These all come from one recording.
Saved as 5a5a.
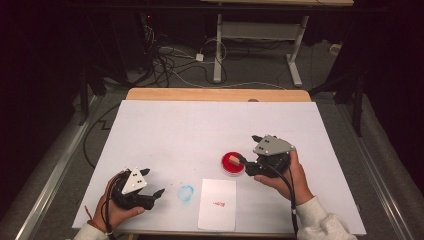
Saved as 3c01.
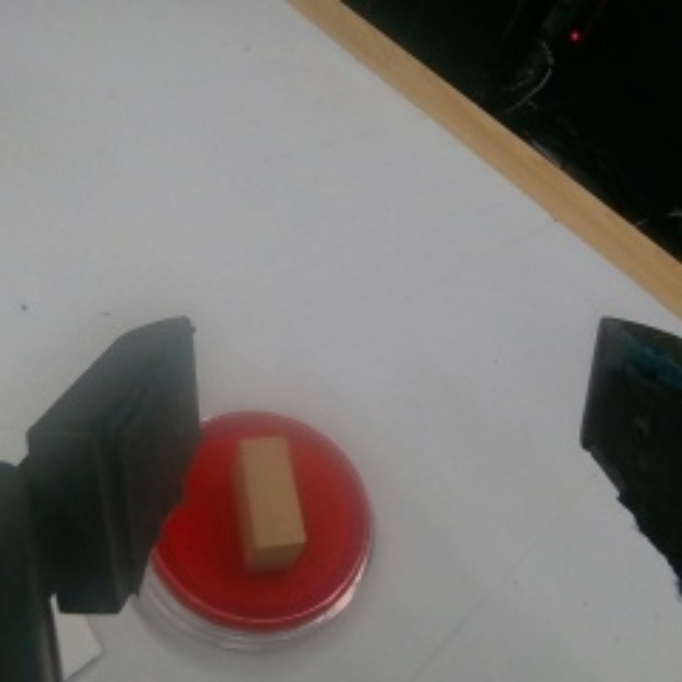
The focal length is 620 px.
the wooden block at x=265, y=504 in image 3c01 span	0.04 metres
